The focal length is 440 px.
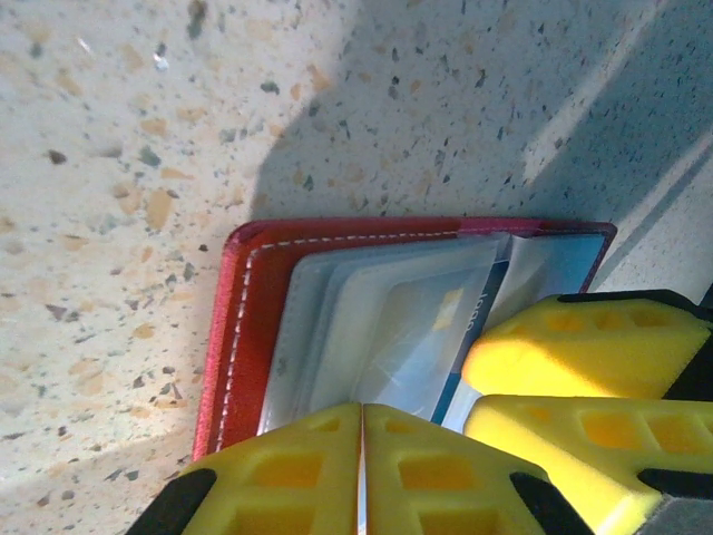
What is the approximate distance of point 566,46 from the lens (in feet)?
0.338

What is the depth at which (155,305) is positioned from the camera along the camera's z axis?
0.066m

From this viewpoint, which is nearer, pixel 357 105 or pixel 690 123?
pixel 357 105

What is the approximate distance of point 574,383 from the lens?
0.124 metres

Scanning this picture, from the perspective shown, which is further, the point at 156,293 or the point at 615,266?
the point at 615,266

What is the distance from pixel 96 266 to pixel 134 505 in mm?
52

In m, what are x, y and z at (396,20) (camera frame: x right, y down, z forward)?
(0.006, -0.040, 0.070)

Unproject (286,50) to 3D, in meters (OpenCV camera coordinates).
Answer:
(-0.010, -0.030, 0.061)

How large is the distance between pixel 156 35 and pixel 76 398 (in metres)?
0.052

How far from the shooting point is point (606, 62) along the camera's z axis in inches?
4.67

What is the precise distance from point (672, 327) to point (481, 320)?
0.172 ft

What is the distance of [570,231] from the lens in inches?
5.76

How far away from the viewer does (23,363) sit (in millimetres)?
57

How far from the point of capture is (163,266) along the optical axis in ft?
0.209

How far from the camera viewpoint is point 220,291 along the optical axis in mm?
70

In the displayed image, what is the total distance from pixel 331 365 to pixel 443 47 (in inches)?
2.50

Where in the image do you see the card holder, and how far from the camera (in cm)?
(251, 323), 7.3 cm

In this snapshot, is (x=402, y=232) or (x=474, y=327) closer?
(x=402, y=232)
